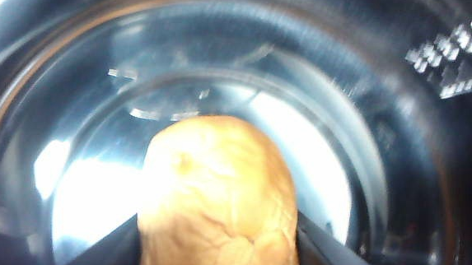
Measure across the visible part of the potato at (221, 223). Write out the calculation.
Real span ~ 4.4 cm
Edges: (137, 223), (296, 223)
Span in the image = 296 - 137 = 159 px
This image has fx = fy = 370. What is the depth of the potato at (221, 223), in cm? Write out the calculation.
Depth = focal length * real span / span in the image = 370 * 4.4 / 159 = 10.2 cm
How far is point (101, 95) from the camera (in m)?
0.148
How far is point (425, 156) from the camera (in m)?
0.126
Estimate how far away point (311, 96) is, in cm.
14.6
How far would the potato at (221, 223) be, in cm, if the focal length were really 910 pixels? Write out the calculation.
Depth = focal length * real span / span in the image = 910 * 4.4 / 159 = 25.2 cm
